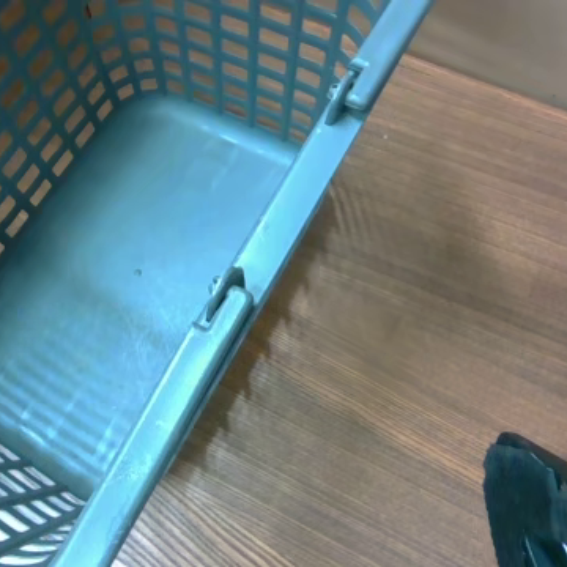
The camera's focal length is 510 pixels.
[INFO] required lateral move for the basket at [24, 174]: left
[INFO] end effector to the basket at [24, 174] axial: 14.7 inches
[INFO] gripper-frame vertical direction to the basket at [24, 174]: down
